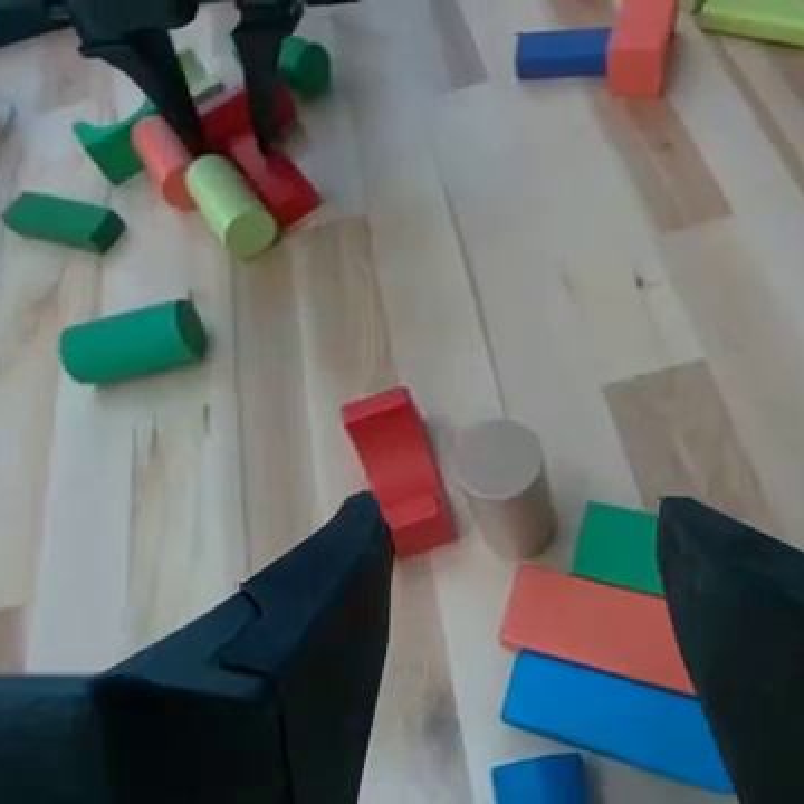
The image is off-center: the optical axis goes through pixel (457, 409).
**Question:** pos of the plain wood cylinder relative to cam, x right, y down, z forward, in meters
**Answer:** (0.013, 0.025, 0.236)

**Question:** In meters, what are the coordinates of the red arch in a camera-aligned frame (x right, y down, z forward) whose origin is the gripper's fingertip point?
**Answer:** (-0.033, 0.004, 0.191)

